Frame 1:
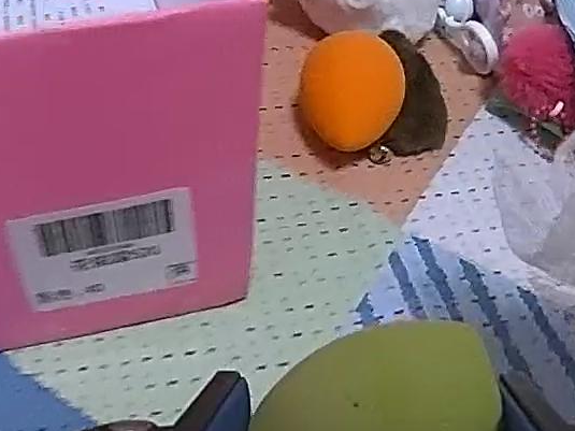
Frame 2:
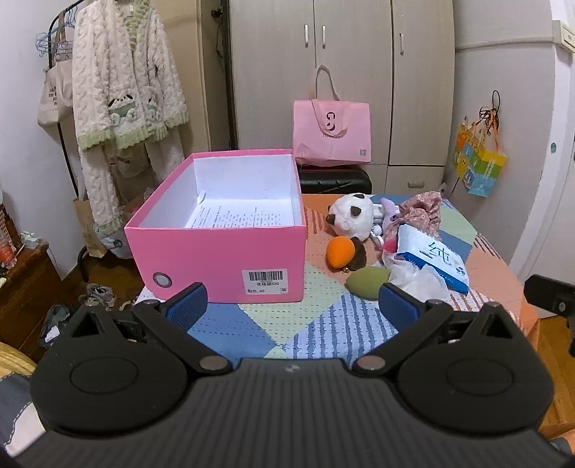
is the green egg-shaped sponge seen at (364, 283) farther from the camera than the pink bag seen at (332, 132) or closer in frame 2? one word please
closer
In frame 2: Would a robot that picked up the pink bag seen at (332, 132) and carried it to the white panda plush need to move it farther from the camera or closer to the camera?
closer
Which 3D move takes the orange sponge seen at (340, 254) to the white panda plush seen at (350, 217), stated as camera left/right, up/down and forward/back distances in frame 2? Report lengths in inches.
right by 0.9 inches; up by 2.0 inches; forward by 1.7 inches
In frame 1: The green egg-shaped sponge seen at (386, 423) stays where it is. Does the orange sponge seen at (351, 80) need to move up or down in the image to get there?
down
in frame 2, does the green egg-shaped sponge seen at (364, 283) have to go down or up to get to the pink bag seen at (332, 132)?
up
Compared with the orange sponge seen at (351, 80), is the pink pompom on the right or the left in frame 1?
right
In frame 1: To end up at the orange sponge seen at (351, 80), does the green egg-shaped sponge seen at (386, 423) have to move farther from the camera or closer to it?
farther
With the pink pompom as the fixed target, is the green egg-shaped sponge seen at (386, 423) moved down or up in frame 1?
up
